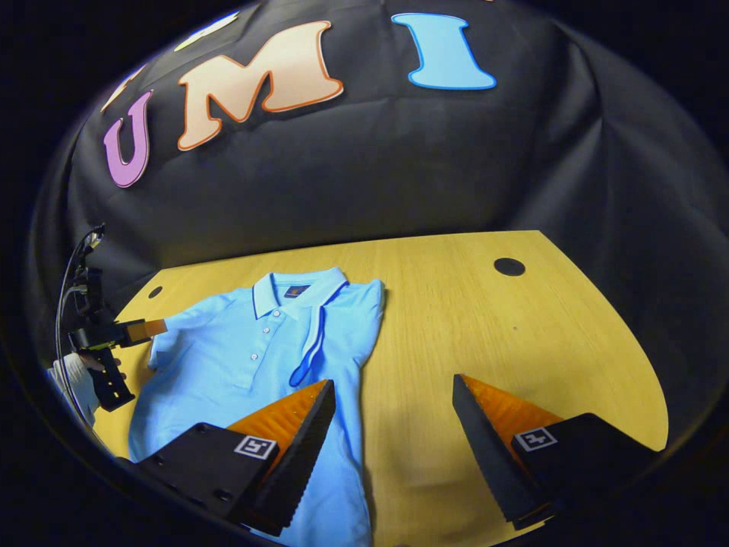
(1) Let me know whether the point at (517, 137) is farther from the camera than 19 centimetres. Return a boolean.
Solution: True
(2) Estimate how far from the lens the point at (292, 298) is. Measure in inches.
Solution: 15.0 inches.
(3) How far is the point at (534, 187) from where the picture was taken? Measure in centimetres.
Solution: 41.5 centimetres.
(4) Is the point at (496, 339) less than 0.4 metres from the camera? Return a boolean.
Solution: True
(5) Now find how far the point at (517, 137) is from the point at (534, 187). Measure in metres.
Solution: 0.142 metres.
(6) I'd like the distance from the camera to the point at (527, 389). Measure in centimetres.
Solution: 17.3 centimetres.
